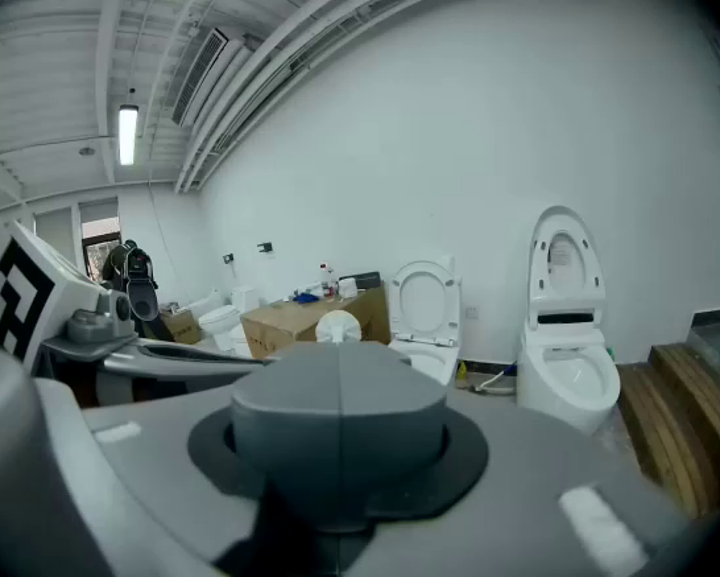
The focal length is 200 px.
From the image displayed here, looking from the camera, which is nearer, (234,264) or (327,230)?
(327,230)

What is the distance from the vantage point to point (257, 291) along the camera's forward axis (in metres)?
2.460

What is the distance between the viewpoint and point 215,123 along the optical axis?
4.865 feet

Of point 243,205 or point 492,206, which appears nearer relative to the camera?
point 492,206

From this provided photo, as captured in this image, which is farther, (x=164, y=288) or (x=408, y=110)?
(x=164, y=288)

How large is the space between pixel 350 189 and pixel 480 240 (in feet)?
3.058

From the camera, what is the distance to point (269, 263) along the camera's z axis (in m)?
2.134

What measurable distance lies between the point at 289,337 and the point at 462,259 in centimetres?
101.5

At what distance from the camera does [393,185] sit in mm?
1178

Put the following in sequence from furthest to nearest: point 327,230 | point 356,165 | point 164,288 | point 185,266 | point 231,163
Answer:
point 185,266 > point 164,288 > point 231,163 > point 327,230 > point 356,165

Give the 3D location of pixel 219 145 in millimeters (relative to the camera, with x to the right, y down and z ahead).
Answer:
(-1870, -1933, 1928)

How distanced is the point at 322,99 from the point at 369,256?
4.473 ft

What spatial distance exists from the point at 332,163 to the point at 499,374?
6.030ft

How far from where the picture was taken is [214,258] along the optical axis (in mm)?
3139

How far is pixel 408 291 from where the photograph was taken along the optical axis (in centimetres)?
101.7

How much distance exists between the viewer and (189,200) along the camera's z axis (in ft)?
9.287

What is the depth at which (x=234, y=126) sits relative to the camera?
1644mm

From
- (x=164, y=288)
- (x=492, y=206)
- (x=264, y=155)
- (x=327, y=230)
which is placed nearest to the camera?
(x=492, y=206)

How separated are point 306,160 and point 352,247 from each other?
0.875 m

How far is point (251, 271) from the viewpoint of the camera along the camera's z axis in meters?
2.441

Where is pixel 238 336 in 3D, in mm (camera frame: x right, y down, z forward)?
(-990, 402, 1437)

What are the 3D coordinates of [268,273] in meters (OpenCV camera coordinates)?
(-1.089, -0.168, 2.210)

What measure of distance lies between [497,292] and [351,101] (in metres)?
1.617
